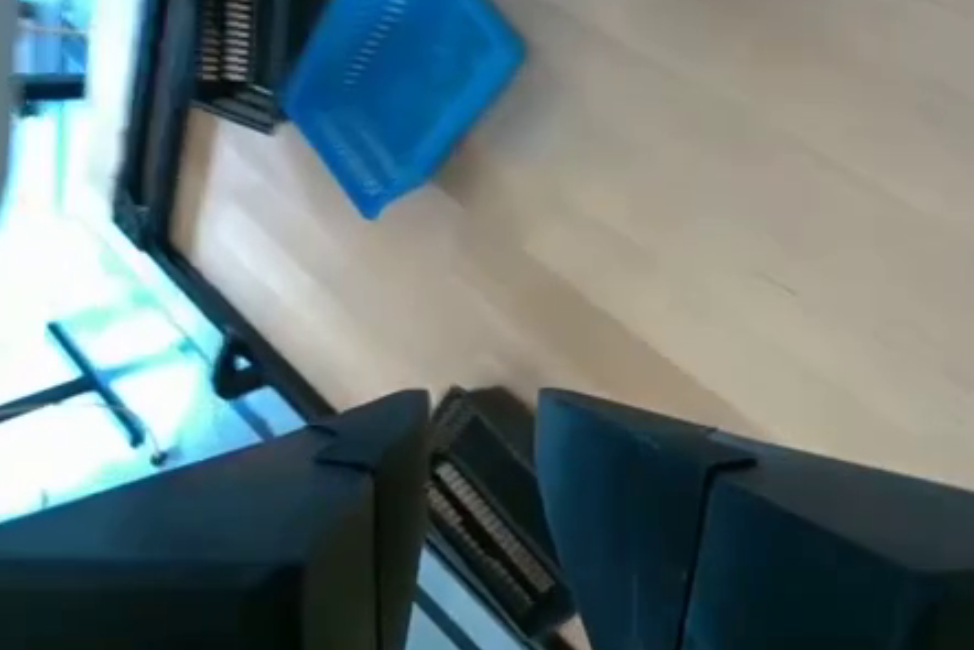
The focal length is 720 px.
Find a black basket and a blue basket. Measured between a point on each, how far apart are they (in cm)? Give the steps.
Black basket: at (485, 499), depth ≈ 53.4 cm
Blue basket: at (410, 58), depth ≈ 49.6 cm
Difference across the image ≈ 32.2 cm
Depth difference = 53.4 − 49.6 = 3.8 cm
Total distance = √(difference across the image² + depth difference²) = √(32.2² + 3.8²) = 32.4 cm
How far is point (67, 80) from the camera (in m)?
2.380
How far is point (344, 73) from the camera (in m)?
0.515
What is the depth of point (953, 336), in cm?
32.0
